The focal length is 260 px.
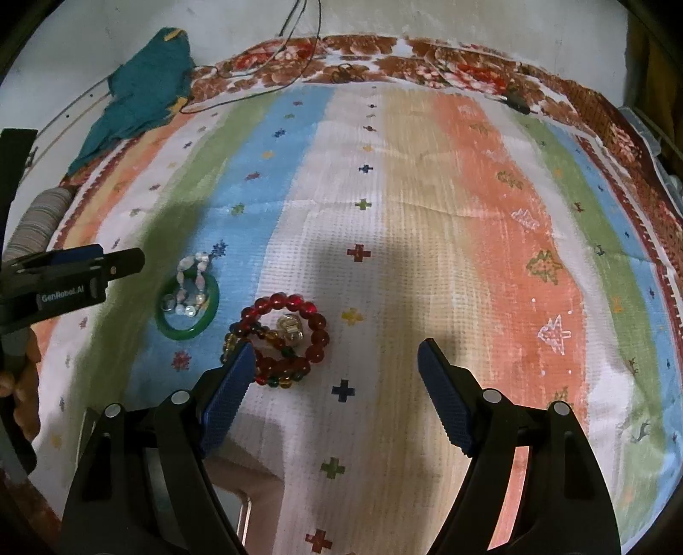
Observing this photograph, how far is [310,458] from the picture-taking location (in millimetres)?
147

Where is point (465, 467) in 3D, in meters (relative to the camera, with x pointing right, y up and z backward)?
(0.087, -0.131, -0.133)

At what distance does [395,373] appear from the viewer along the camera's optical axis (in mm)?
174

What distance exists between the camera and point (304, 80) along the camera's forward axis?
1.645 ft

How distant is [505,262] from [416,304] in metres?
0.103

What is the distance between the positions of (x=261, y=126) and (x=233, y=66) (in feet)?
1.721

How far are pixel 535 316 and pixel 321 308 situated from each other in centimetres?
19.0

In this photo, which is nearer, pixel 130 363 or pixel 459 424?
pixel 459 424

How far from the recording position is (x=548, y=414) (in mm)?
62

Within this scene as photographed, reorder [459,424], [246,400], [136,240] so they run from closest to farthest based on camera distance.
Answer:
[459,424], [246,400], [136,240]

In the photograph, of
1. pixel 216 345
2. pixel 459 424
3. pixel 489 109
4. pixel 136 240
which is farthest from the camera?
pixel 489 109

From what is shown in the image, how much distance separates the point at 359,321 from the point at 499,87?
0.700 m

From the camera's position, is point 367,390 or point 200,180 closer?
point 367,390

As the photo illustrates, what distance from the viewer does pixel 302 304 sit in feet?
0.671

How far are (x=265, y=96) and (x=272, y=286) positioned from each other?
0.486 metres

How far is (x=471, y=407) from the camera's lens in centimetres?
6.9

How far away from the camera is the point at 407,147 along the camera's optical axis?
1.027ft

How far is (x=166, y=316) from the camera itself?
0.693 feet

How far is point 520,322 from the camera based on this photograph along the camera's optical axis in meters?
0.184

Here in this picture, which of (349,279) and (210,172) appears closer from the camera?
(349,279)

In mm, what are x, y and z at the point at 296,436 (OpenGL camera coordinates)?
(-31, -109, -156)

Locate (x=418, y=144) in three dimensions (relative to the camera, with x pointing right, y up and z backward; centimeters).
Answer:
(10.7, 18.5, -31.6)

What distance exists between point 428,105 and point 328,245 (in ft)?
1.236
